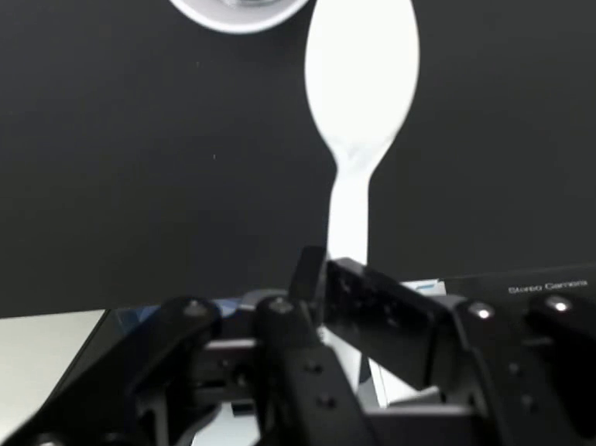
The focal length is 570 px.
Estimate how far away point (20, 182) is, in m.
0.48
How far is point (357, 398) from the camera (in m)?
0.09
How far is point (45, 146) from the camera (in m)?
0.46
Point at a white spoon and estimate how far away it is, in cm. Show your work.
Location: (362, 47)
Edge pixels: (307, 90), (409, 109)
Size in pixels = sqrt((409 - 307)^2 + (109 - 90)^2) = 104 px
Physical size: about 3.4 cm
Depth = focal length * physical size / size in pixels = 570 * 3.4 / 104 = 18.6 cm
